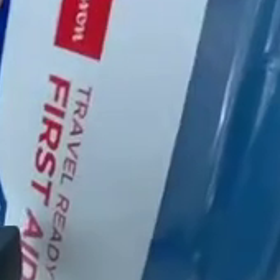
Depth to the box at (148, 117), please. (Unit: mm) 91 millimeters.
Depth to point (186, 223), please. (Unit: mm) 87 millimeters.
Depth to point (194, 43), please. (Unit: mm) 84 millimeters.
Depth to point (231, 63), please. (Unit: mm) 81 millimeters.
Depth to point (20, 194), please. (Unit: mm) 119 millimeters.
